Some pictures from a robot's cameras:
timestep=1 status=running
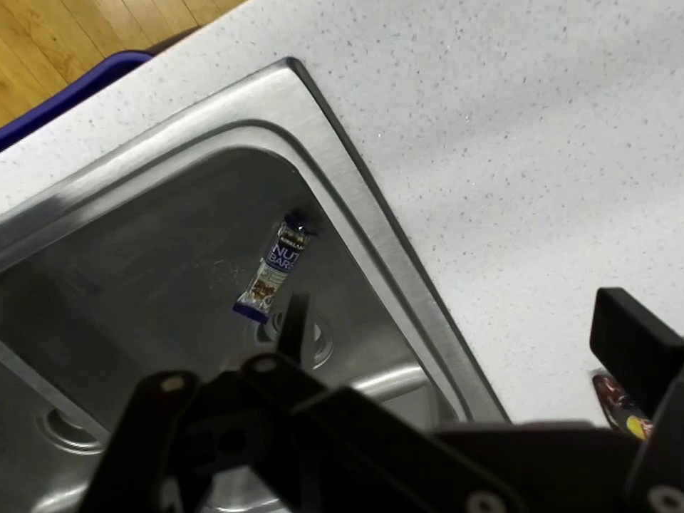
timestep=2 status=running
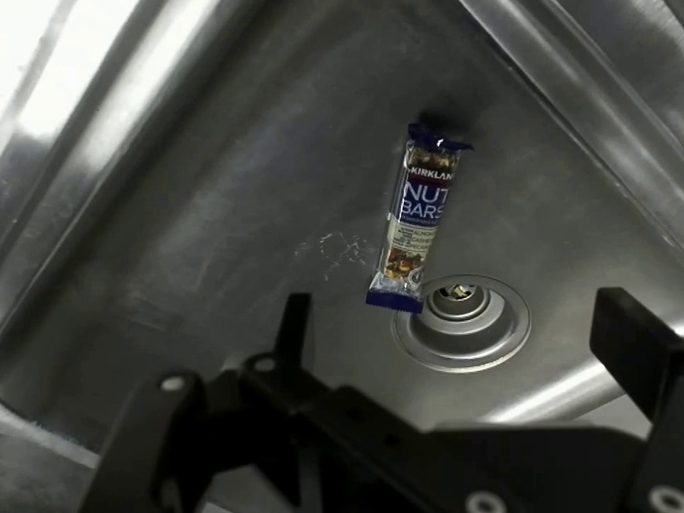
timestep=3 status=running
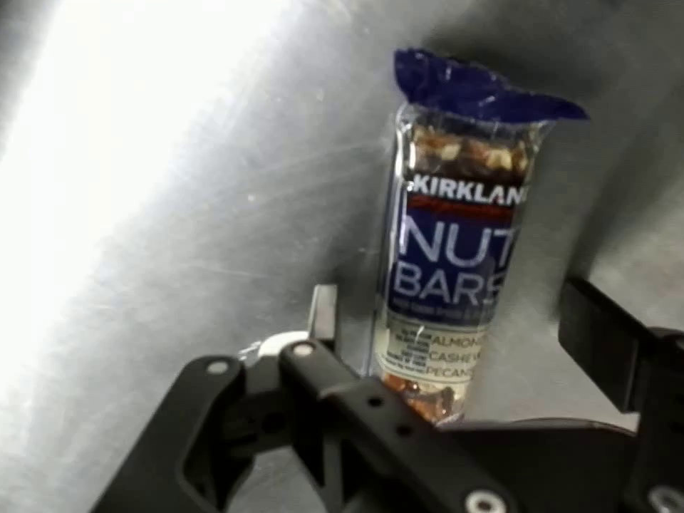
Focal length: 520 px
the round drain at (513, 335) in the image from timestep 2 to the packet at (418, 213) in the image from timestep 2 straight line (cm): 17
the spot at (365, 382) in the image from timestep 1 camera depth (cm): 71
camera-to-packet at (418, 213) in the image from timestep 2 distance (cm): 35
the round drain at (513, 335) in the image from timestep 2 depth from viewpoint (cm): 45
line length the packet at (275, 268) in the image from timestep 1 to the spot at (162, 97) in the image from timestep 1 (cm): 26
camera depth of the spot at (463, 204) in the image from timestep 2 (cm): 37
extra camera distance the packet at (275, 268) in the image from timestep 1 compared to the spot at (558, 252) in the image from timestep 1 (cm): 15
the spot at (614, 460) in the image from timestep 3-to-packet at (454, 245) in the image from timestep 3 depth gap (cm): 5
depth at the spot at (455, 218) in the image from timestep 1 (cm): 43
